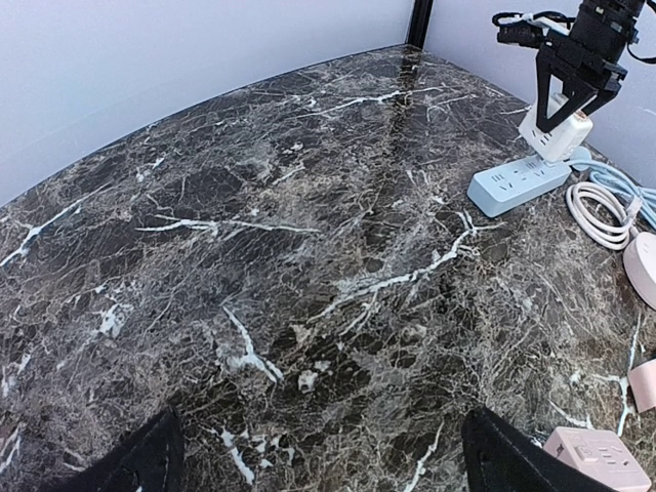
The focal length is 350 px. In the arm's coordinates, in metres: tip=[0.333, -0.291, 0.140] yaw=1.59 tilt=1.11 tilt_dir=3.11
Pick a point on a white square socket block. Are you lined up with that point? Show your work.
White square socket block: pixel (555, 146)
Spot straight below the gripper: (311, 465)
Error right in the picture ~ 0.245 m
Error up in the picture ~ 0.250 m
Picture right, in the arm's axes = (cos(yaw), sin(yaw)) = (cos(1.59), sin(1.59)) = (-0.019, 1.000)
Picture up, in the arm's axes = (-sin(yaw), cos(yaw)) = (-1.000, -0.019)
Move = error right * picture right + error up * picture up = 0.245 * (-0.019, 1.000) + 0.250 * (-1.000, -0.019) = (-0.255, 0.240) m
Goal = tip + move = (0.333, -0.291) + (-0.255, 0.240) = (0.078, -0.051) m
Distance to move = sqrt((-0.255)**2 + 0.240**2) = 0.350 m
Lined up (within 0.02 m)? 0.350 >= 0.02, so no
